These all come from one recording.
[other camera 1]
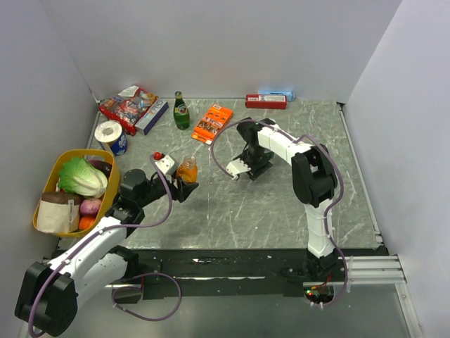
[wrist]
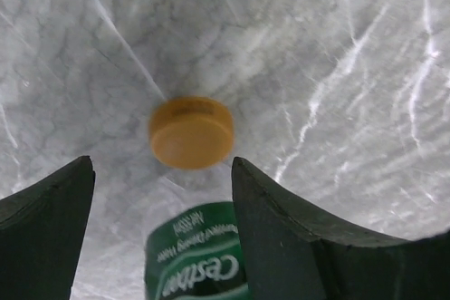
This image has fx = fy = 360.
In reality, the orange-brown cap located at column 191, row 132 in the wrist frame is 39 mm wide.
